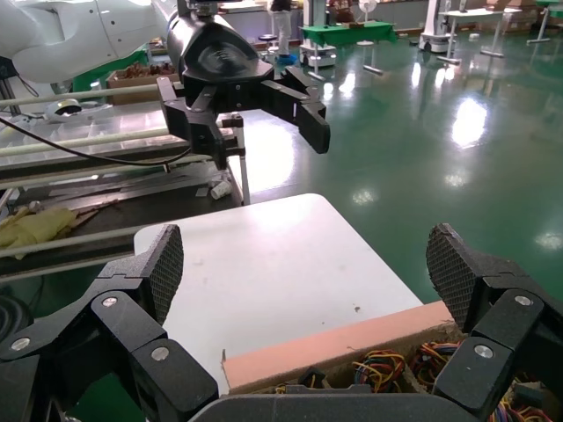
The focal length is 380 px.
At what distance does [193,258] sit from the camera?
973mm

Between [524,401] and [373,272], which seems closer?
[524,401]

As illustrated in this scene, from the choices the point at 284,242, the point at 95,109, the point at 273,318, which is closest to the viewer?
the point at 273,318

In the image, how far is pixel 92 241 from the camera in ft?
4.954

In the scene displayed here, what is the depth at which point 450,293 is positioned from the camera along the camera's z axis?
127 mm

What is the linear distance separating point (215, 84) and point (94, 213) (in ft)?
5.259

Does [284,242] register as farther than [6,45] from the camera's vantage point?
Yes

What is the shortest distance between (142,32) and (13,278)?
1.300 metres

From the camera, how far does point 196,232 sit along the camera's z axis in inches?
42.19

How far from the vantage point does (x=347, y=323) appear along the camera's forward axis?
78.7cm

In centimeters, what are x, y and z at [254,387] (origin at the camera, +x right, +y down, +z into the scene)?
(-2.7, 17.4, 37.5)

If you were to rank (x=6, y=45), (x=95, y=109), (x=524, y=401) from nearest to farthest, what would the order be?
1. (x=524, y=401)
2. (x=6, y=45)
3. (x=95, y=109)

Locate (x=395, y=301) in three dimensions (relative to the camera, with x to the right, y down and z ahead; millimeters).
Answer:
(249, 198, 840)

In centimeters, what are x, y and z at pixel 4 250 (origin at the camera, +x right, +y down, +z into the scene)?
(-100.3, 14.2, 136.7)

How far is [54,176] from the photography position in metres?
1.258

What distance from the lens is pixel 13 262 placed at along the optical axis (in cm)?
142.7

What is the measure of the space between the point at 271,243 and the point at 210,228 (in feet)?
0.627

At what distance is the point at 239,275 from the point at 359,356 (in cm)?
54.6

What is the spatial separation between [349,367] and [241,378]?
0.372 feet

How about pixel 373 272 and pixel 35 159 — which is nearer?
pixel 373 272

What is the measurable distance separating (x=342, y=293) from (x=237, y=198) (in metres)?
1.061

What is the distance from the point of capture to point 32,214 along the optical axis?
63.11 inches

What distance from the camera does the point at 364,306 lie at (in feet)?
2.715
